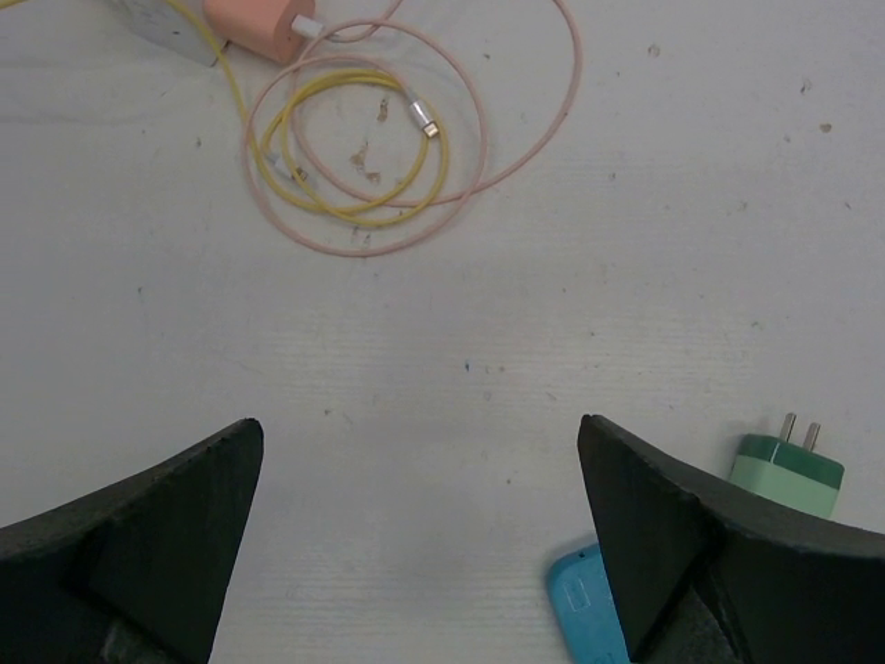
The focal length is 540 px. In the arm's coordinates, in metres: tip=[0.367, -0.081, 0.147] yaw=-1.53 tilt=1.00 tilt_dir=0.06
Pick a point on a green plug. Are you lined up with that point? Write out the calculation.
Green plug: pixel (781, 471)
Where the gripper would land if lowered vertically: (439, 423)
Error right in the image: about 0.163 m
Error up in the image: about -0.023 m
Image right, in the arm's axes = (cos(yaw), sin(yaw)) = (cos(-1.53), sin(-1.53)) = (0.041, -0.999)
Image up, in the arm's axes = (-sin(yaw), cos(yaw)) = (0.999, 0.041)
Move = error right * image right + error up * image up = 0.163 * (0.041, -0.999) + (-0.023) * (0.999, 0.041) = (-0.016, -0.164) m
Goal = tip + move = (0.367, -0.081) + (-0.016, -0.164) = (0.351, -0.245) m
Length of the move = sqrt((-0.016)^2 + (-0.164)^2) = 0.165 m
Lined up (within 0.02 m)? 0.165 >= 0.02, so no
